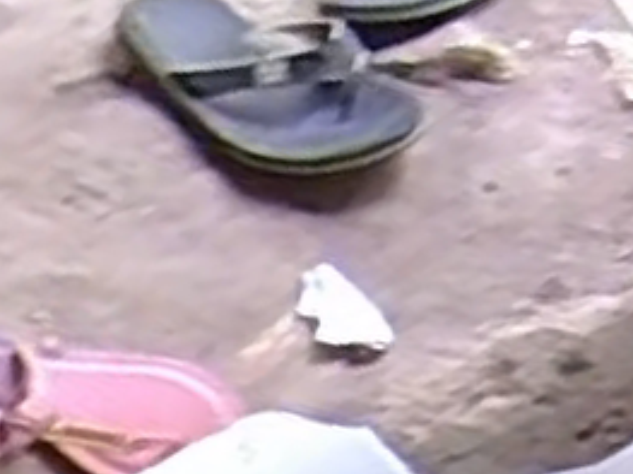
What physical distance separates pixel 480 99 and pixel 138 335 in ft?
0.975

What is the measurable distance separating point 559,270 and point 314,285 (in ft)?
0.500

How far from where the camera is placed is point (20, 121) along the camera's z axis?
4.007ft

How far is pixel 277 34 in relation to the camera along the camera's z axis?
3.964ft

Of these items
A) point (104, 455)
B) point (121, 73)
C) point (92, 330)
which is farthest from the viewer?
point (121, 73)

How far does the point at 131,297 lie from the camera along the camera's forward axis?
3.546 ft

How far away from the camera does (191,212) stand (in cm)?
113.4

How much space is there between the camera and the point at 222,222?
112.4cm

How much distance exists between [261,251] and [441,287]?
12.0cm

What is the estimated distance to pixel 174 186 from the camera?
115.5 centimetres

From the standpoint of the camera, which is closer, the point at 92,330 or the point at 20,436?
the point at 20,436

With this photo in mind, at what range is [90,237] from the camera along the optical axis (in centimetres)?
112.4

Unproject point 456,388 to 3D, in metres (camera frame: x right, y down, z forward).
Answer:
(0.075, 0.082, 0.926)

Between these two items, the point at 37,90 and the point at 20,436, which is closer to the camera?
the point at 20,436

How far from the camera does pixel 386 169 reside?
1125 millimetres

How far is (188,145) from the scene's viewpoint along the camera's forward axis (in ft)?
3.836

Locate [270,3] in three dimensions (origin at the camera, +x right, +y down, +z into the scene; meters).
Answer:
(-0.034, -0.173, 1.258)

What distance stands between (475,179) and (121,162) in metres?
0.243

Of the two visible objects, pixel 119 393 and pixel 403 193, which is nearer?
pixel 119 393

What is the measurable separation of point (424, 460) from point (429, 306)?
200 millimetres

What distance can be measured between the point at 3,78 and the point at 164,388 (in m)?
0.364

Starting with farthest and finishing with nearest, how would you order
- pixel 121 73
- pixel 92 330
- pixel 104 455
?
pixel 121 73, pixel 92 330, pixel 104 455

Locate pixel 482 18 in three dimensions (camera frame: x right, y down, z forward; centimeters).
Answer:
(12.1, -15.9, 123.4)
